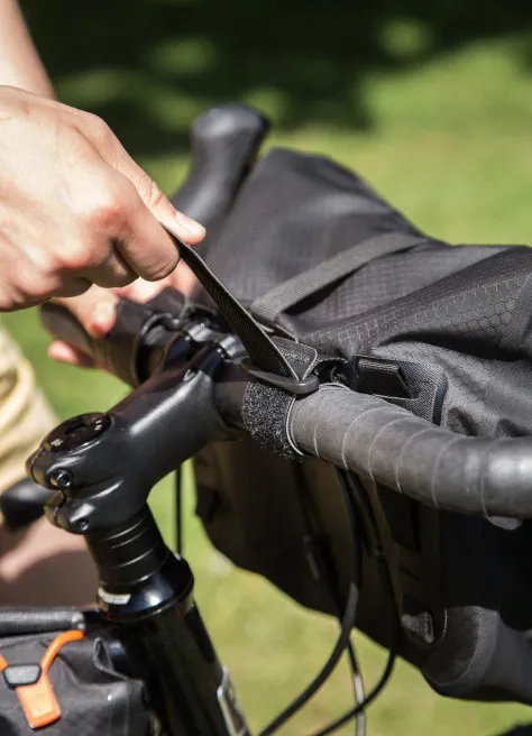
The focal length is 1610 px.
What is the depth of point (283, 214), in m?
0.937
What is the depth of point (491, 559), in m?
0.779
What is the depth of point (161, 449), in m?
0.795
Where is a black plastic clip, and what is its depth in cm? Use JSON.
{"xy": [283, 379], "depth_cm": 73.9}
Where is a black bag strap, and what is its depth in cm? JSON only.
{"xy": [330, 273], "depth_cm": 86.4}
